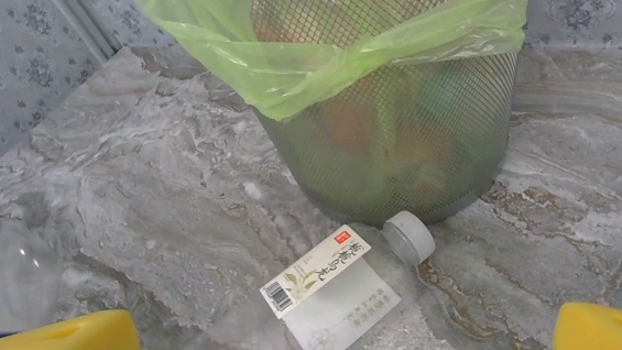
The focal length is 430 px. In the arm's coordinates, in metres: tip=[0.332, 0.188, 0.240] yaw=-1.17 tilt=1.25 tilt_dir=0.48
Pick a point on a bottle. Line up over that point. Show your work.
Bottle: pixel (330, 298)
Spot straight below the gripper: below the image
Offset right in the image ≈ -0.063 m
Offset up in the image ≈ 0.126 m
Image right, in the arm's axes = (cos(yaw), sin(yaw)) = (cos(-1.17), sin(-1.17)) = (0.390, -0.921)
Image up, in the arm's axes = (-sin(yaw), cos(yaw)) = (0.921, 0.390)
Move = offset right × image right + offset up × image up = -0.063 × (0.390, -0.921) + 0.126 × (0.921, 0.390) = (0.091, 0.107) m
Target = tip + move = (0.332, 0.188) + (0.091, 0.107) = (0.423, 0.295) m
Distance to move = √(0.091² + 0.107²) = 0.140 m
Lined up before moving (within 0.02 m)? 0.140 ≥ 0.02, so no
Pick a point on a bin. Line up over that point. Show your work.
Bin: pixel (394, 153)
Spot straight below the gripper: below the image
Offset right in the image ≈ 0.008 m
Offset up in the image ≈ 0.178 m
Image right, in the arm's axes = (cos(yaw), sin(yaw)) = (cos(-1.17), sin(-1.17)) = (0.390, -0.921)
Image up, in the arm's axes = (-sin(yaw), cos(yaw)) = (0.921, 0.390)
Move = offset right × image right + offset up × image up = 0.008 × (0.390, -0.921) + 0.178 × (0.921, 0.390) = (0.167, 0.062) m
Target = tip + move = (0.332, 0.188) + (0.167, 0.062) = (0.499, 0.250) m
Distance to move = √(0.167² + 0.062²) = 0.178 m
Lined up before moving (within 0.02 m)? 0.178 ≥ 0.02, so no
